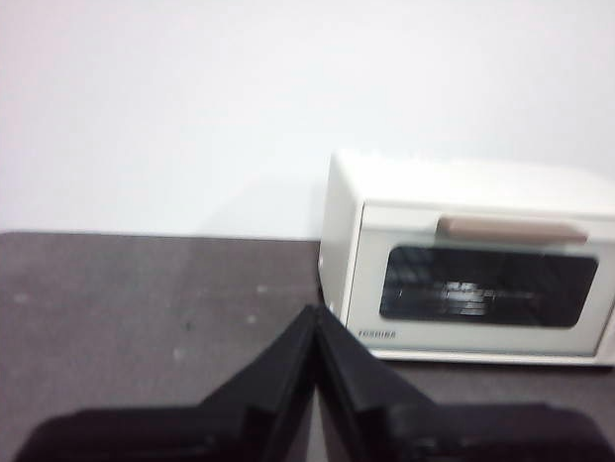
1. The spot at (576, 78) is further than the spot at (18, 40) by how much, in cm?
11.3 cm
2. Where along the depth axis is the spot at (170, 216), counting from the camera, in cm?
76.7 cm
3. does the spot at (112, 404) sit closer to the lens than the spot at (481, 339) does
Yep
